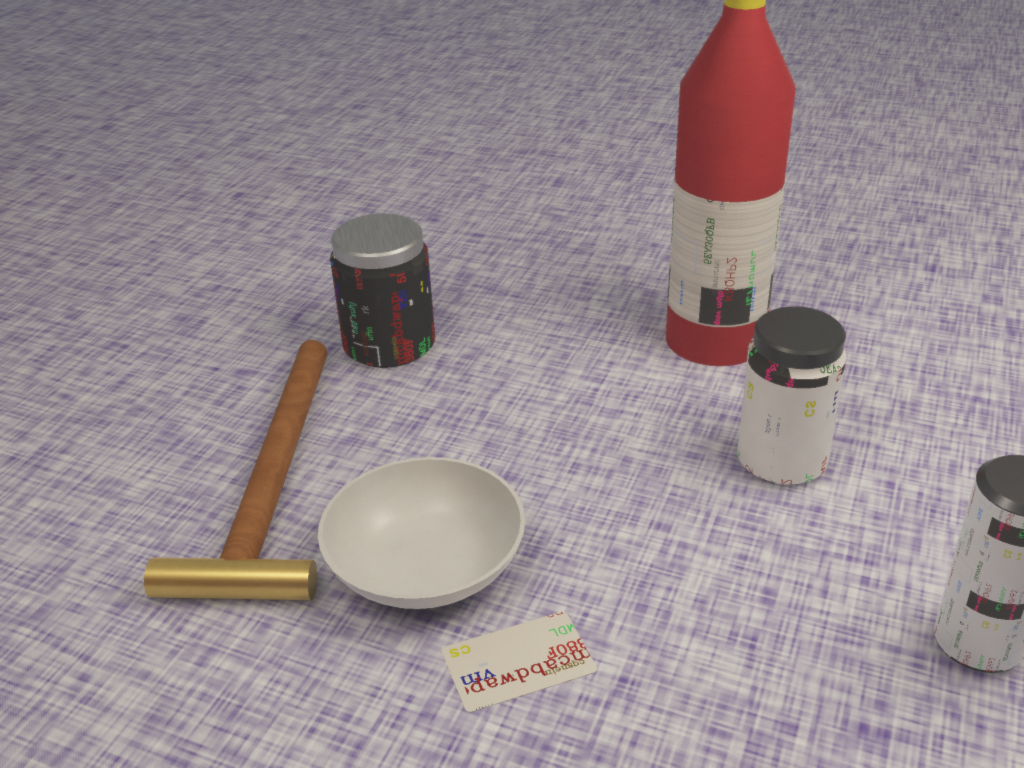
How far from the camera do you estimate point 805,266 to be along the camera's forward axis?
1084 millimetres

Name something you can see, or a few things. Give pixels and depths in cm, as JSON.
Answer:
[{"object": "can", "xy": [987, 574], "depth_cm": 62.9}, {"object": "card", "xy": [517, 661], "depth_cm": 69.1}]

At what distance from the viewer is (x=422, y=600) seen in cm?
68.9

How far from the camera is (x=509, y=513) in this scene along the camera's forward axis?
0.765 m

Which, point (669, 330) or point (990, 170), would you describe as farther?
point (990, 170)

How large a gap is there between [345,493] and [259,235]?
1.610 feet

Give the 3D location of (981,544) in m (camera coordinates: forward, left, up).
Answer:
(0.624, -0.266, -0.091)

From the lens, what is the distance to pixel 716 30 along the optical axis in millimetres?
822

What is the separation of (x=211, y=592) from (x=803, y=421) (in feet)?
1.387

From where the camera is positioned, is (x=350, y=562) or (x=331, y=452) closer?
(x=350, y=562)

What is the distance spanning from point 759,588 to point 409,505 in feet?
0.826

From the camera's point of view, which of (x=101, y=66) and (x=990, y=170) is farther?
(x=101, y=66)

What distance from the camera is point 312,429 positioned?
894 millimetres

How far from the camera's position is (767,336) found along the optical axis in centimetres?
76.6

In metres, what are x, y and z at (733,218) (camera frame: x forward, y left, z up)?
(0.867, -0.174, 0.130)

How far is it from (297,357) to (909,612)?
1.717ft

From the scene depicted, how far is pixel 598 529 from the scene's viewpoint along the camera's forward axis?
0.787 meters

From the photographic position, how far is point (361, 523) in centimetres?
77.8
